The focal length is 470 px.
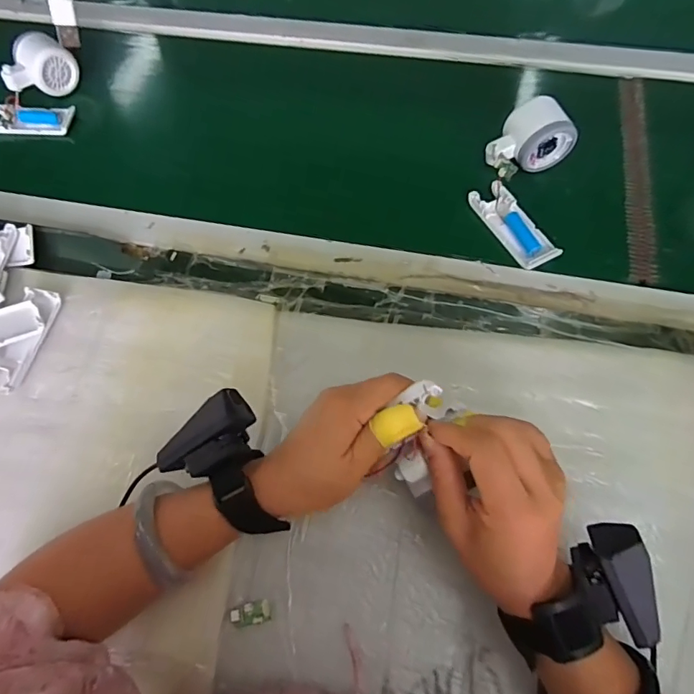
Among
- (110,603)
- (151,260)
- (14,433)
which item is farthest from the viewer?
(151,260)

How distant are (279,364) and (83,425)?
0.590 feet

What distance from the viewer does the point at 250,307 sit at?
0.446 metres

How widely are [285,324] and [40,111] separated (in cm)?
43.8

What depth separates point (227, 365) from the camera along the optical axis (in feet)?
1.376

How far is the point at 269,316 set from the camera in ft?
1.451

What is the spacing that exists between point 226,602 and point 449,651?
6.56 inches

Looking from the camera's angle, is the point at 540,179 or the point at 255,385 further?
the point at 540,179

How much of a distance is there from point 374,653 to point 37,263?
1.559ft

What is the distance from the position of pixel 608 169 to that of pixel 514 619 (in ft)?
1.545

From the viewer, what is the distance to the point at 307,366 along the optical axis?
1.398 feet

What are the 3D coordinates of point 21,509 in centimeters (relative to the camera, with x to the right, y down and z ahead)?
(-27.8, 13.8, 38.7)

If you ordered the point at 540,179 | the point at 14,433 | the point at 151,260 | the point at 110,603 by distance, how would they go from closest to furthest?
the point at 110,603 < the point at 14,433 < the point at 151,260 < the point at 540,179

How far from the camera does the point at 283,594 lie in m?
0.358

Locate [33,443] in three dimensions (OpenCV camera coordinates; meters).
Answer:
(-0.277, 0.085, 0.399)

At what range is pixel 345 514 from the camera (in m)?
0.386

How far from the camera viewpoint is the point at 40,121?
21.96 inches

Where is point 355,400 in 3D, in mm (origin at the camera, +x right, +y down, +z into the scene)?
(5, 34, 305)

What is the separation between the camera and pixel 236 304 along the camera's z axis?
0.449 m

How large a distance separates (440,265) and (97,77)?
0.517m

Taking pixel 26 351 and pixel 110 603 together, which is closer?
pixel 110 603

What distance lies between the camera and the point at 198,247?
0.481 metres
